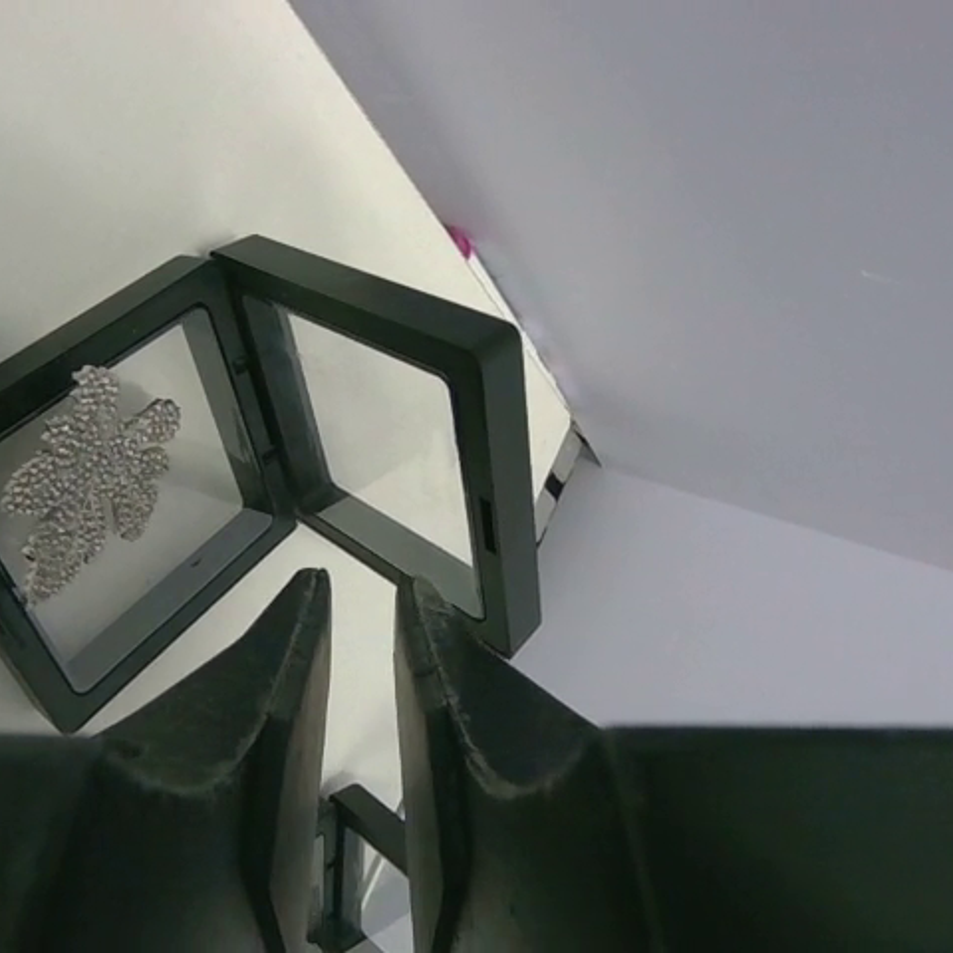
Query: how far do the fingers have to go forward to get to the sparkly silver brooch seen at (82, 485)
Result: Roughly 1.7 cm
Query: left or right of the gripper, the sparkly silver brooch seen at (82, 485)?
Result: Left
